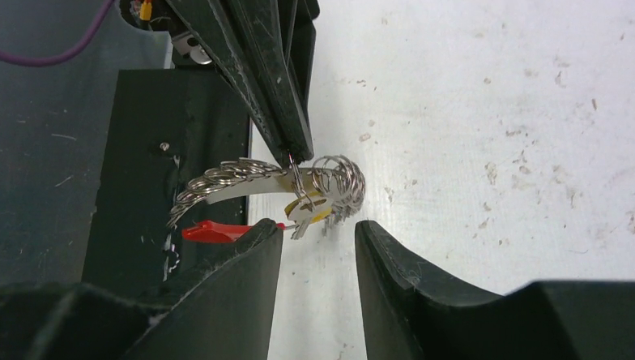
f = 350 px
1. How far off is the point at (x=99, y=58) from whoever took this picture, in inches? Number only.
15
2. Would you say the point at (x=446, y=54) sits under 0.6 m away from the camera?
yes
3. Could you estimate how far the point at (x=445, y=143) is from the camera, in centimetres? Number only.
34
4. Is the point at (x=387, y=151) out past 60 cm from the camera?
no
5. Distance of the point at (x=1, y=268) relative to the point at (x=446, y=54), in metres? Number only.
0.46
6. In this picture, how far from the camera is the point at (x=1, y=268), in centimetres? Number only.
30
